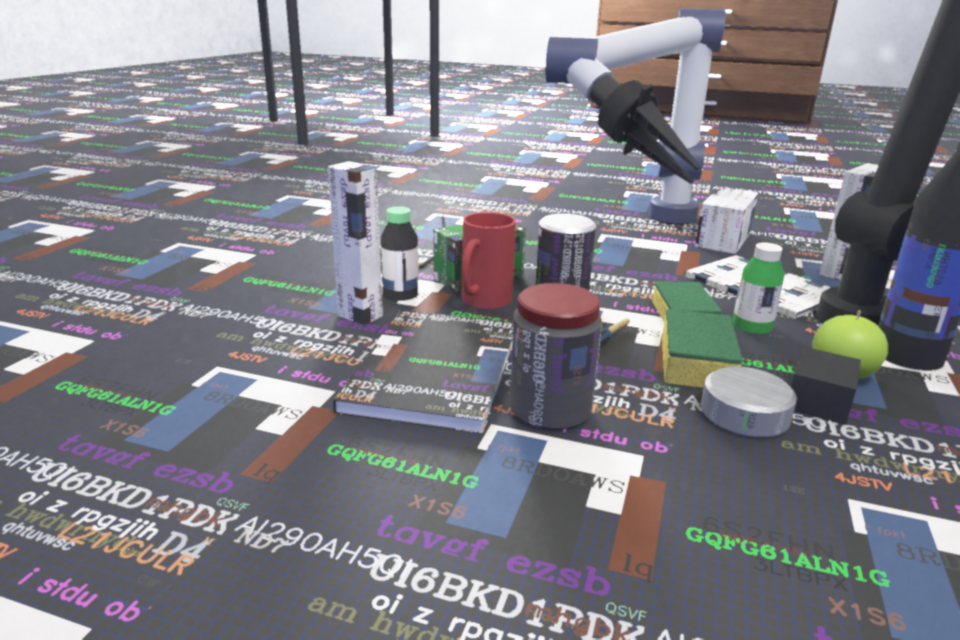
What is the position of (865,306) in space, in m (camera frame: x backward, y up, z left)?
(-0.868, 0.017, -0.482)

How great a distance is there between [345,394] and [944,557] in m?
0.521

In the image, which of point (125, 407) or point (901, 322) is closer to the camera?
point (125, 407)

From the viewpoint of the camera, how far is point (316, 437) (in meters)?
0.646

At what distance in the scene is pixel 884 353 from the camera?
0.739 metres

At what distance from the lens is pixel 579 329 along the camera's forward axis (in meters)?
0.624

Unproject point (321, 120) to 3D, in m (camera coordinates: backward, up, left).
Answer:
(-2.189, 0.628, 0.499)

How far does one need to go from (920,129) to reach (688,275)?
1.137ft

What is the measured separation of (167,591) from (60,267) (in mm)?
717

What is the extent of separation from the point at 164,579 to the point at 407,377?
0.300 m

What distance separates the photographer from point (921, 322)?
2.534 ft

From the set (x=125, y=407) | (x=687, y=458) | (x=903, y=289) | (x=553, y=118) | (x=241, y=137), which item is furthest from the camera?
(x=553, y=118)

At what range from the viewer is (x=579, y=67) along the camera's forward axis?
103.9 centimetres

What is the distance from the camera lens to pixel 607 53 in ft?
3.529

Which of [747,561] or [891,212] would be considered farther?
[891,212]

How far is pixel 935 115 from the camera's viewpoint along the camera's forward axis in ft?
2.559

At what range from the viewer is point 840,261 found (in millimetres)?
1034
